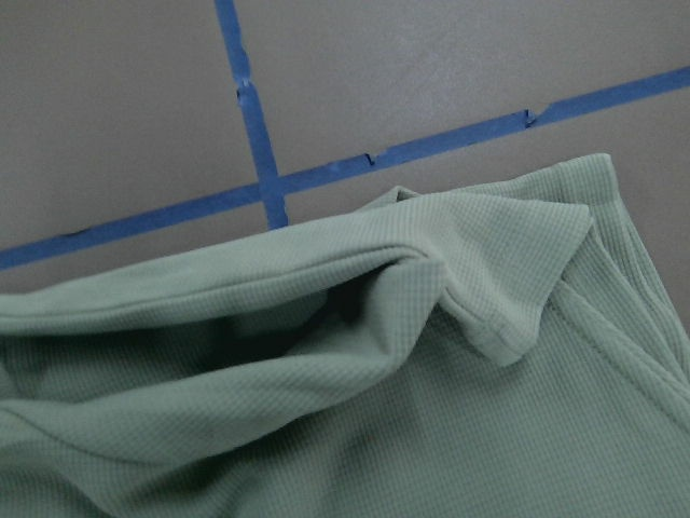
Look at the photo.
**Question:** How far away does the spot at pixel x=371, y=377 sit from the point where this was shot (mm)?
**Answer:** About 172 mm from the camera.

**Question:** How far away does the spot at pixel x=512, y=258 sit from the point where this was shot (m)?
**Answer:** It's roughly 0.200 m from the lens.

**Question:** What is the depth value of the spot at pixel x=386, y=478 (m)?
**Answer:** I'd say 0.193 m.

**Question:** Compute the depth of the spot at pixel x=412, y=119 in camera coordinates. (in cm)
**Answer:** It's 23.8 cm away.

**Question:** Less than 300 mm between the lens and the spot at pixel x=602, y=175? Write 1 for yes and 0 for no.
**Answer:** 1

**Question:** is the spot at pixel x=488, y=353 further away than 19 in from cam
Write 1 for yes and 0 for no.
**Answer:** 0

